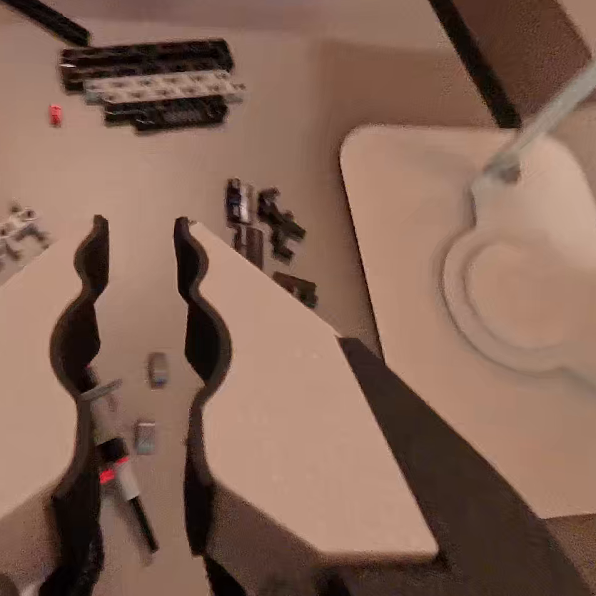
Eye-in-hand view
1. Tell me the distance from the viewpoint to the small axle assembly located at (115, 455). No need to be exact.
0.23 m
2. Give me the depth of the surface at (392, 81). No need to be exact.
0.40 m
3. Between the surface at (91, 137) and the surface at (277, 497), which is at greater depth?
the surface at (91, 137)
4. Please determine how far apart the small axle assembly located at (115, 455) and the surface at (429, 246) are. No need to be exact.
0.22 m
